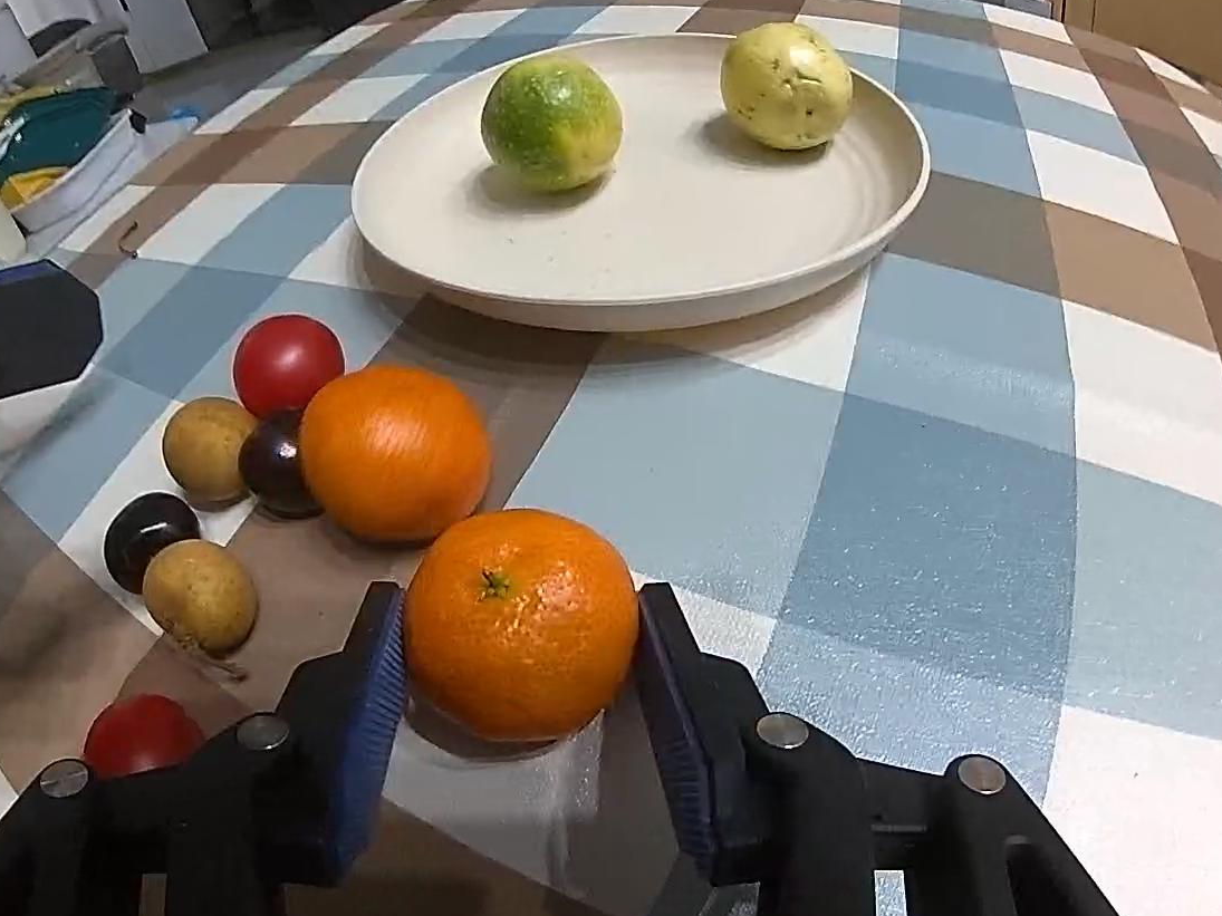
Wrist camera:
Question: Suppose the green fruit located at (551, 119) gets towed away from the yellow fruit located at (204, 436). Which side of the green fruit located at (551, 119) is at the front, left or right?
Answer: right

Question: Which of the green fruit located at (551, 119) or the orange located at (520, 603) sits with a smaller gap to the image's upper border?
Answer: the green fruit

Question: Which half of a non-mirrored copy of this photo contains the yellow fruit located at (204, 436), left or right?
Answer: left

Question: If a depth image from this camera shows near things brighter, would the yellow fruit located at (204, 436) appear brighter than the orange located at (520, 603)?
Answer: no

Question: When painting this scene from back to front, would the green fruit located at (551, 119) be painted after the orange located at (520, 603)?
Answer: no

